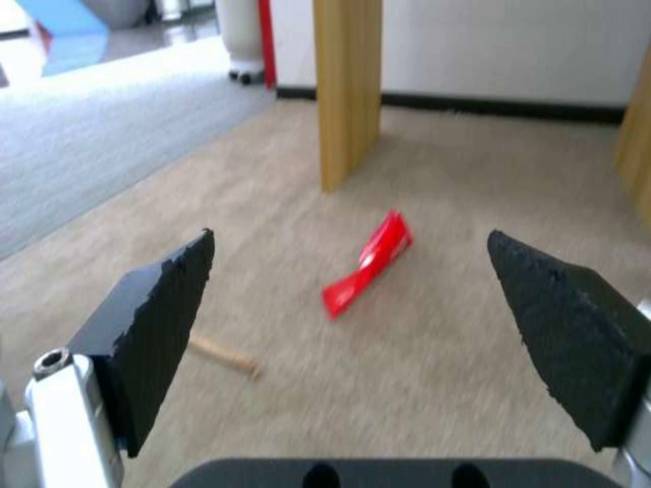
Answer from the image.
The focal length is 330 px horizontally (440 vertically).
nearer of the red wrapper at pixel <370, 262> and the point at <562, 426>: The point at <562, 426>
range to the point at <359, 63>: 0.878 meters
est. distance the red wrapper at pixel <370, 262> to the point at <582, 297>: 0.476 meters
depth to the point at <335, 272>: 0.608 meters
